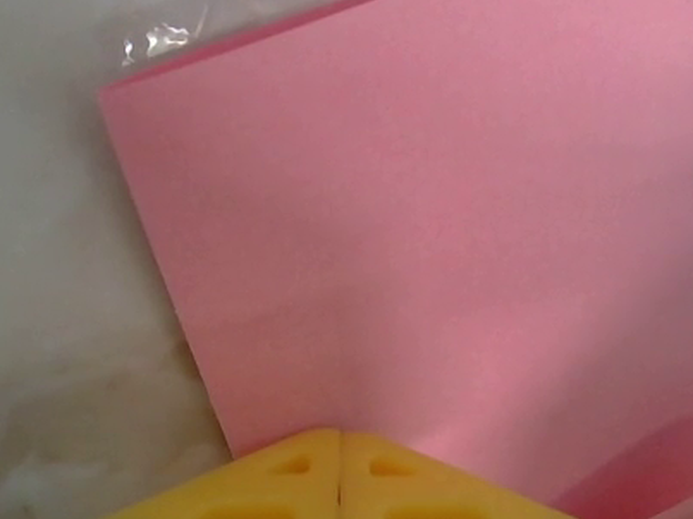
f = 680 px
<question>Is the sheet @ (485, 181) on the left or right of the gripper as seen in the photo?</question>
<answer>right</answer>
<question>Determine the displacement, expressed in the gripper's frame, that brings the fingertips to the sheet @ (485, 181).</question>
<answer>right: 19 mm, up: 36 mm and forward: 16 mm</answer>
